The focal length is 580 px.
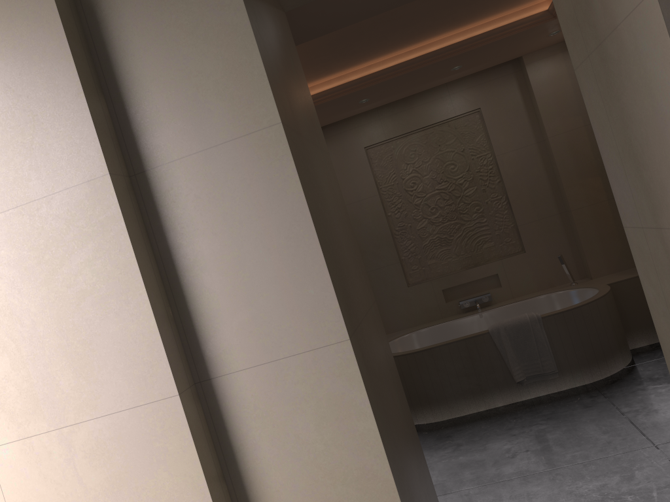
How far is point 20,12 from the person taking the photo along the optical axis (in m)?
1.60

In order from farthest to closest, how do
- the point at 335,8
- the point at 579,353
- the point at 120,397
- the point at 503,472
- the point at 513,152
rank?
the point at 513,152 > the point at 579,353 > the point at 503,472 > the point at 335,8 > the point at 120,397

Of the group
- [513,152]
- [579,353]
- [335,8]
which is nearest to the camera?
[335,8]

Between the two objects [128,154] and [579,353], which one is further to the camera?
[579,353]

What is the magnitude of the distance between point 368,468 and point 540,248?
3.87m

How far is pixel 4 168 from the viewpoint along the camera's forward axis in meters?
1.63

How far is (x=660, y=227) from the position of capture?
1.88 meters

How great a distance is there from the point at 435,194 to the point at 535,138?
97 centimetres

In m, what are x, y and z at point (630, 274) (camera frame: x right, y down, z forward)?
(2.31, 0.19, 4.55)

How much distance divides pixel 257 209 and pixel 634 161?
1258 mm

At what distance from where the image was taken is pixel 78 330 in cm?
162

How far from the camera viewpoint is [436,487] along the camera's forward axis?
319 centimetres

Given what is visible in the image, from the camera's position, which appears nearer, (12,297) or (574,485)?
(12,297)

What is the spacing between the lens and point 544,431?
3.47 metres

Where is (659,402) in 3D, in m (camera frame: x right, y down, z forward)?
(1.89, 0.88, 3.38)

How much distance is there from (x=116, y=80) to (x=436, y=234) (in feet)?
12.7

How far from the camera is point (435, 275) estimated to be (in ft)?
17.1

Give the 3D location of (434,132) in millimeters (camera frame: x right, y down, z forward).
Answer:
(882, -1057, 5164)

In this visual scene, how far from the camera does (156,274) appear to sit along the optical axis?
5.46ft

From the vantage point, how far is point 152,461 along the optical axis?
161 centimetres

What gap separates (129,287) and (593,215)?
13.9ft

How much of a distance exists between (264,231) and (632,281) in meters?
3.75

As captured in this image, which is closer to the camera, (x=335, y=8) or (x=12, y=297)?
(x=12, y=297)
